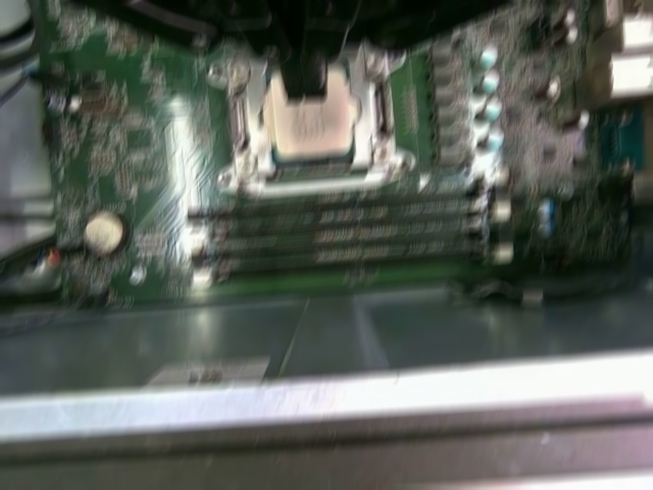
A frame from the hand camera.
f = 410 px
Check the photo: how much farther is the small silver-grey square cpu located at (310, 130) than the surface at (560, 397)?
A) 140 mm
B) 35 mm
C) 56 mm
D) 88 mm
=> A
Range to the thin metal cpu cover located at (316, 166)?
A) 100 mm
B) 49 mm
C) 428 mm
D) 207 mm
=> D
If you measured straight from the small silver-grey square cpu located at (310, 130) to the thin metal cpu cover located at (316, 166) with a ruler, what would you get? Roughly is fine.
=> 18 mm
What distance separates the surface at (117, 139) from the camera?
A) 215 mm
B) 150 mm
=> A
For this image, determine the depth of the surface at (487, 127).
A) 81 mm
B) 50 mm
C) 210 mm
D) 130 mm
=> C
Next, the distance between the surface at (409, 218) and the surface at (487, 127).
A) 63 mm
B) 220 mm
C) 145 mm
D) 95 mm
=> A
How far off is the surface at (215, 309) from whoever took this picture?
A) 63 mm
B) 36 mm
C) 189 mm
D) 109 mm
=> C
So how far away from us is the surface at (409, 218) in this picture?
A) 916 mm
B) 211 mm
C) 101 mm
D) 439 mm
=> B
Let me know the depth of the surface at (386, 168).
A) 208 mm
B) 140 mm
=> A
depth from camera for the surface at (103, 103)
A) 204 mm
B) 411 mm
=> A
